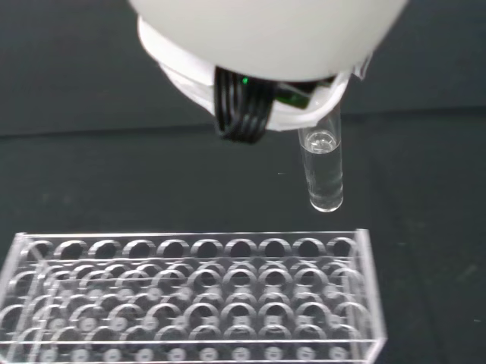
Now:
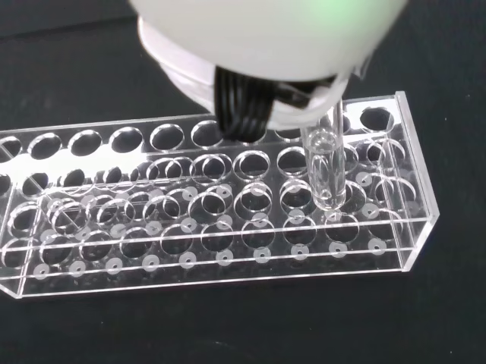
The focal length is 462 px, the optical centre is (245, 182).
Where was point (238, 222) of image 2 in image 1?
[224, 325]
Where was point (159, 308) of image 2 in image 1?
out of view
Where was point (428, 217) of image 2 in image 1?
[378, 339]
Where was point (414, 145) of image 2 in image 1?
[370, 277]
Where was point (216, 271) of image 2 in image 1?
out of view
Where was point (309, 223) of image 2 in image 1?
[283, 332]
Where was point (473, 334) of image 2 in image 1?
out of view
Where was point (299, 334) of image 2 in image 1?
out of view
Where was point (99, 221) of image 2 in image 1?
[104, 315]
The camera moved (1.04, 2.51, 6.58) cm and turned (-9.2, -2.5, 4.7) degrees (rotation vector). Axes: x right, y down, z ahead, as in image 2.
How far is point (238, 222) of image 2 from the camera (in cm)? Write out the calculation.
In image 1: (224, 325)
Lens distortion: small
Without the rotation = (224, 325) rotated by (9.2, 2.5, -4.7) degrees = (253, 247)
Parallax in y = 247 − 222 = 25 px
Pixels from centre = 247 − 182 = 65 px
Depth = (focal length × move down − pixels from centre × move ahead) / parallax = (462 × 2.51 − 65 × 6.58) / 25 = (1159.62 − 427.7) / 25 = 731.92 / 25 = 29.3 cm
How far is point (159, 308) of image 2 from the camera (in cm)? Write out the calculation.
In image 1: out of view, so can't triangulate
Estimated depth ≈ 28.5 cm
